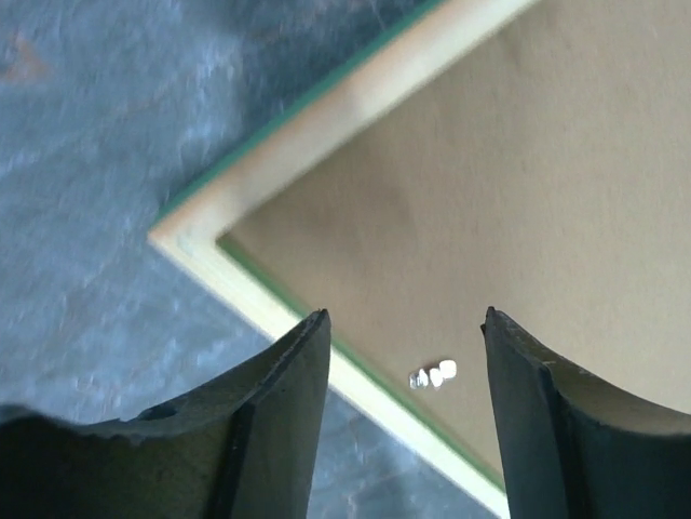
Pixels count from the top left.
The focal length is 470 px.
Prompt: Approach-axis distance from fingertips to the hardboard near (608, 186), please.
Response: 6.1 cm.

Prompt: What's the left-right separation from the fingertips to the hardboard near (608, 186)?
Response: 8.0 cm right.

